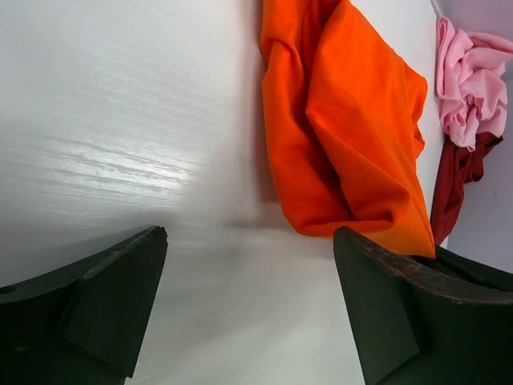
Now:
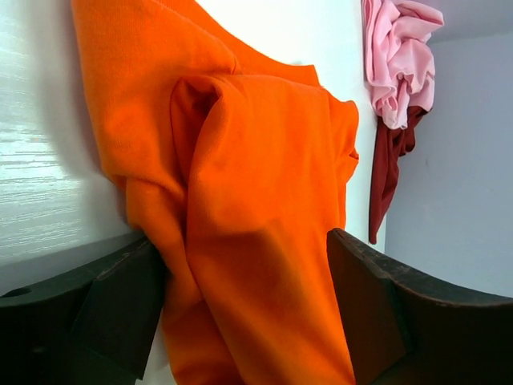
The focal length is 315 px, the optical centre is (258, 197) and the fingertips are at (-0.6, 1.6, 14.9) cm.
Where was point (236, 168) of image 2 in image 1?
[343, 60]
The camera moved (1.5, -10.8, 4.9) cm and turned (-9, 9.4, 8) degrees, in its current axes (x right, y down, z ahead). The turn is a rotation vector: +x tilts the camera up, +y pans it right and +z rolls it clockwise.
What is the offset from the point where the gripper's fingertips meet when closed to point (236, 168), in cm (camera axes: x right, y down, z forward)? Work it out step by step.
Same point in image 1: (343, 60)
Lens distortion: small
With the camera's turn undone = (343, 60) rotated by (9, -9.4, -8) degrees = (270, -7)
Shift in y = -7 - 168 = -175 px
Pixels from centre = -7 - 197 = -204 px
Depth = (focal length * move down - pixels from centre * move ahead) / shift = (315 * (-10.8) - (-204) * 4.9) / (-175) = (-3402 - (-999.6)) / (-175) = -2402.4 / (-175) = 13.7 cm
Right of the camera = (x - centre x) * depth / focal length = (236 - 258) * 13.7 / 315 = -1.0 cm
Down from the camera = (y - centre y) * depth / focal length = (168 - 197) * 13.7 / 315 = -1.3 cm
From the fingertips = (right, down, depth) - fingertips = (-1.0, -1.3, 13.7) - (-0.6, 1.6, 14.9) = (-0.4, -2.9, -1.2) cm
Is that point where the fingertips would close? no
